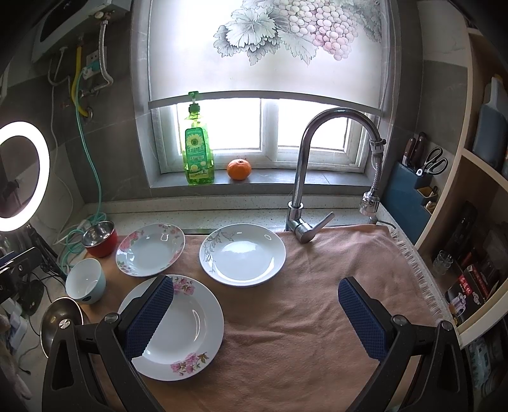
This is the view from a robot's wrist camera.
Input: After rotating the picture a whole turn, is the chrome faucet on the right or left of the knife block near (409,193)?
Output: left
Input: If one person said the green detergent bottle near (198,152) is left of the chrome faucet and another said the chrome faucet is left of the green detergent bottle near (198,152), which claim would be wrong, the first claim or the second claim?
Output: the second claim
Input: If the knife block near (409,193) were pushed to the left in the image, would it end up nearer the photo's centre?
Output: yes
